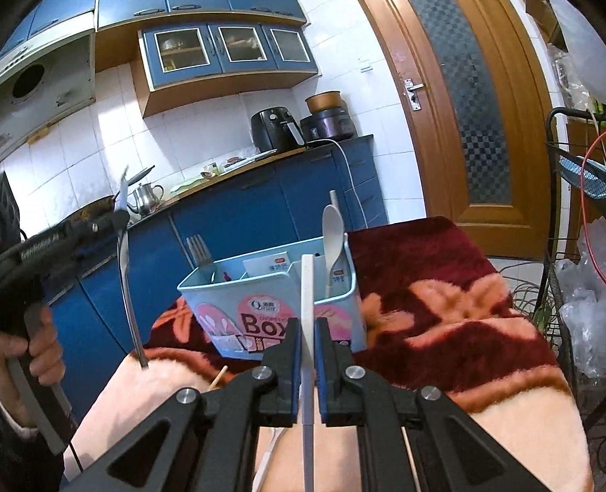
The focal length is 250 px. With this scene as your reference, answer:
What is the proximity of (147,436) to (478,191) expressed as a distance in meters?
1.435

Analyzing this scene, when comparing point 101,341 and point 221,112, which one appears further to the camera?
point 221,112

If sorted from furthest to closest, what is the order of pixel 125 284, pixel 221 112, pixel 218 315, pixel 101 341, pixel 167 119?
pixel 221 112
pixel 167 119
pixel 101 341
pixel 218 315
pixel 125 284

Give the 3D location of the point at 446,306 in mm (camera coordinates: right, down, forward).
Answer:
(165, 67, 243)

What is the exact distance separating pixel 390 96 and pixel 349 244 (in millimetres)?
1191

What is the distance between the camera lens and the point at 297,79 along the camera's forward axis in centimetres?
141.1

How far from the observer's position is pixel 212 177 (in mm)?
1081

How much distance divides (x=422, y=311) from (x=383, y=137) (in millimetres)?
1367

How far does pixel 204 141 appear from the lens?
123.5cm

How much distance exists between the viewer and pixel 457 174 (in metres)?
1.078

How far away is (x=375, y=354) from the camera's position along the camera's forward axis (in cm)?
21.3

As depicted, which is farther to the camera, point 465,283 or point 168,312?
point 168,312

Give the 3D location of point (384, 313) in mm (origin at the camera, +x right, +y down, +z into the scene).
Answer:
(95, 78, 269)

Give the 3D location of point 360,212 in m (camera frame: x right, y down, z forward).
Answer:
(0.334, -0.194, 1.395)

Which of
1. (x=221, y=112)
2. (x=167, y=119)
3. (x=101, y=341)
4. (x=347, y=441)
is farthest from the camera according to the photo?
(x=221, y=112)

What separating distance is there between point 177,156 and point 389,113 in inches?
47.79

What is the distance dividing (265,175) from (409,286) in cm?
79.4

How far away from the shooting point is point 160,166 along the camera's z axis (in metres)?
1.091

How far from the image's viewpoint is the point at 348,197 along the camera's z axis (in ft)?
4.280

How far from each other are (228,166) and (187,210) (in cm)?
43.6

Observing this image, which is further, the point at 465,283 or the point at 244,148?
the point at 244,148

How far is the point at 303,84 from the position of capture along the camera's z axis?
4.960 ft

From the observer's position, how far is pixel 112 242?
58.9 centimetres
